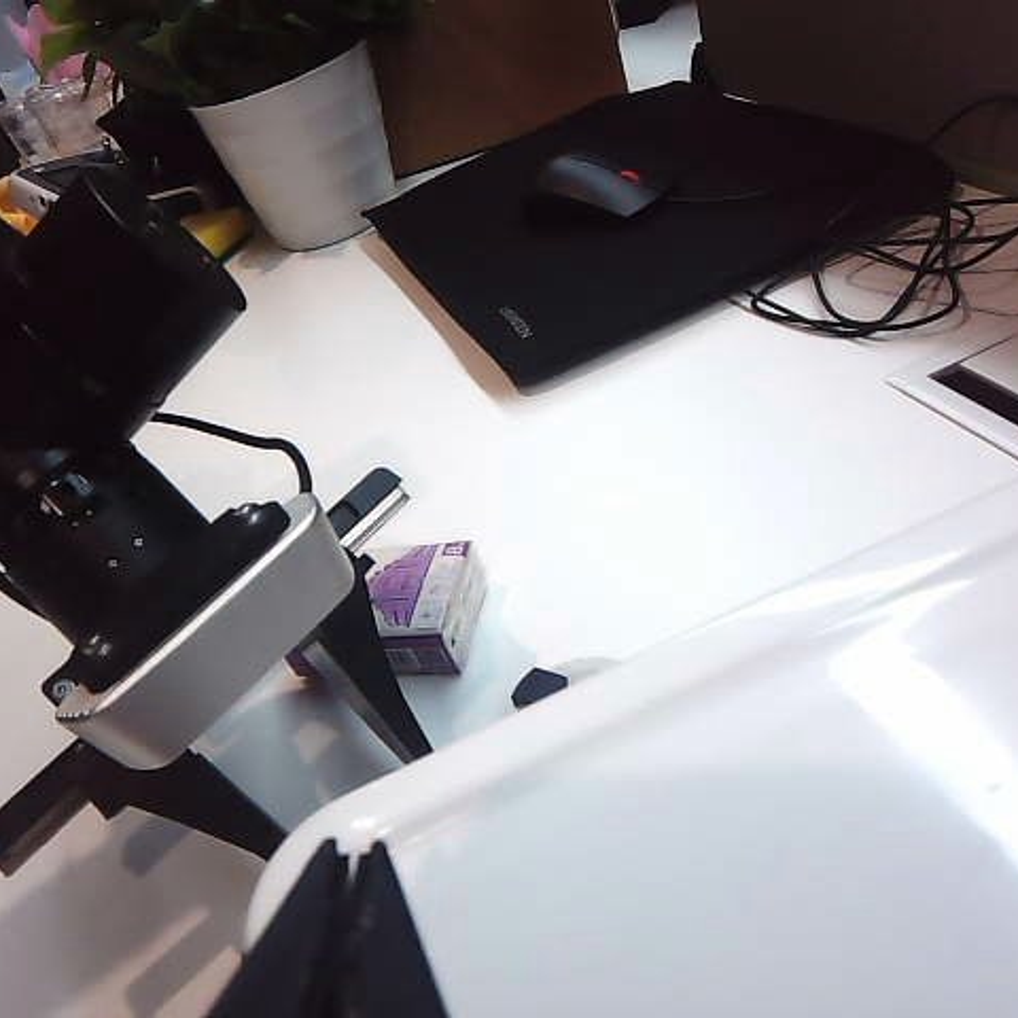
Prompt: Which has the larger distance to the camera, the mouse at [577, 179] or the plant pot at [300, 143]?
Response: the plant pot

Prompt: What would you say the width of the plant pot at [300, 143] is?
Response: 5.3 inches

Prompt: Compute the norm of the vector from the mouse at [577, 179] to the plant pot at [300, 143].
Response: 10.4 inches

